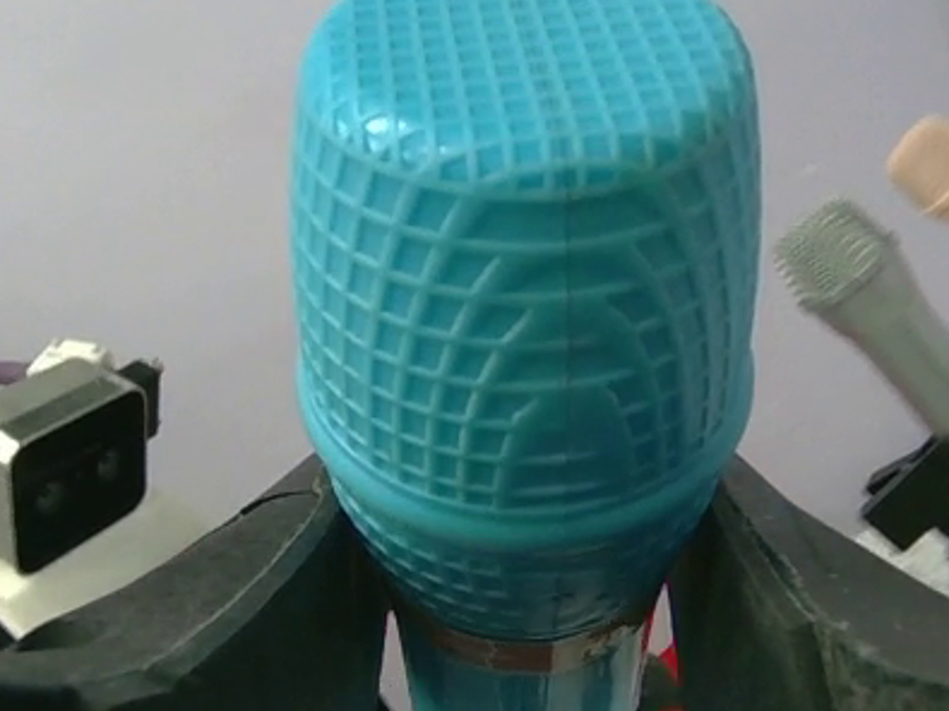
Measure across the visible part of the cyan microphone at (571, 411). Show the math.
Physical size: about 4.1 cm
Endpoints: (303, 411), (748, 411)
Size in the image = 748 - 303 = 445 px
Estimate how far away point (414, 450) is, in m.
0.09
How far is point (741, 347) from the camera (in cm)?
9.2
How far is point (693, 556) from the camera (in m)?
0.11
